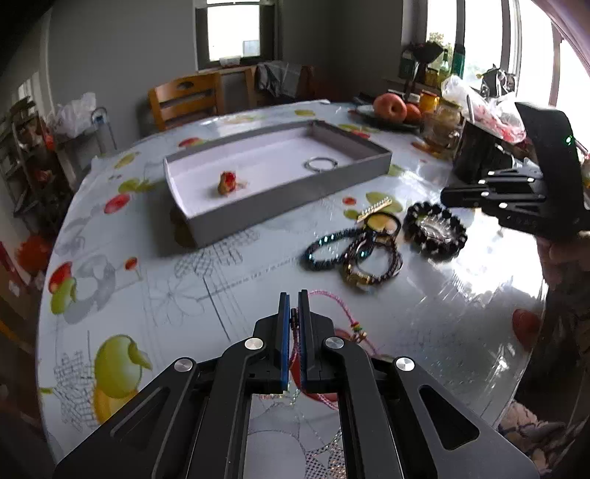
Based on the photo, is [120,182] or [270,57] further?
[270,57]

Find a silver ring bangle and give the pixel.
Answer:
[320, 164]

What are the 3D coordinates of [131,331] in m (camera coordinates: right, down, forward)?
(-0.137, 0.076, 0.142)

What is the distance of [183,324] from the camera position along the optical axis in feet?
0.502

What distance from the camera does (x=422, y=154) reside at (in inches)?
16.07

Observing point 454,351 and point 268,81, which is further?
point 268,81

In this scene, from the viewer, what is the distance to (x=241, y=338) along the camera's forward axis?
148mm

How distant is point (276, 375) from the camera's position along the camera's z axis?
6.2cm

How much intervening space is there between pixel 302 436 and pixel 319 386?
0.274 feet

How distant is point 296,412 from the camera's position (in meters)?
0.112

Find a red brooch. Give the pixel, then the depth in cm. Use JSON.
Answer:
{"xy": [227, 182], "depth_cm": 26.5}

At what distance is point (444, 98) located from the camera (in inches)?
17.18

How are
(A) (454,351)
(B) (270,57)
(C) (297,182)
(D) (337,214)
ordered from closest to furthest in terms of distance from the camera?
(A) (454,351) → (C) (297,182) → (D) (337,214) → (B) (270,57)

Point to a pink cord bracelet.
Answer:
[340,313]

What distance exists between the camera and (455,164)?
0.344m

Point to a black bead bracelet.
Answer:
(435, 230)

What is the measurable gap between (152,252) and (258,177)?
17.1cm

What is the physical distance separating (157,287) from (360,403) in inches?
7.57

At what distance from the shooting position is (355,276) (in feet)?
0.596

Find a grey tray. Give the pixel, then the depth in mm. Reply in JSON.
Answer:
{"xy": [295, 192], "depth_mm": 235}

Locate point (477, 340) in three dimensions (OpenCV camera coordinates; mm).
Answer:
(158, 86, 134)

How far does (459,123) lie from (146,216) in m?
0.736

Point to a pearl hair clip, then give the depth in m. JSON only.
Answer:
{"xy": [374, 209], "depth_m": 0.256}
